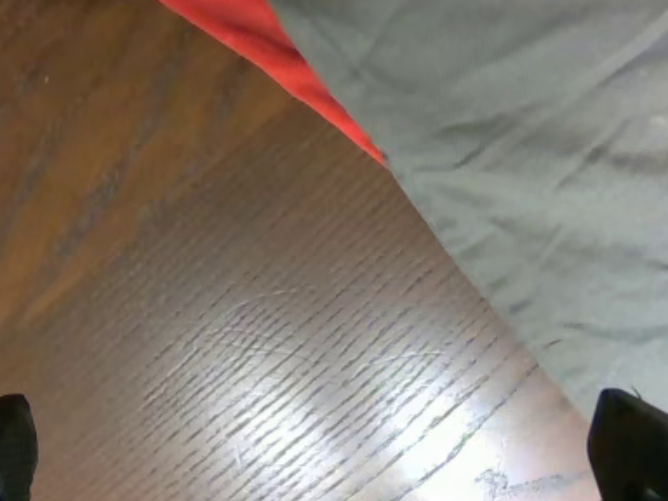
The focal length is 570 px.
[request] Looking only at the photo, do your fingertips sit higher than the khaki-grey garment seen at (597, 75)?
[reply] no
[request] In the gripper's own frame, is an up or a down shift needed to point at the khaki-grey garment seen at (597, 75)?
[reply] up
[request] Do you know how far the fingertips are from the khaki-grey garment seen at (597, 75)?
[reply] 6.5 in
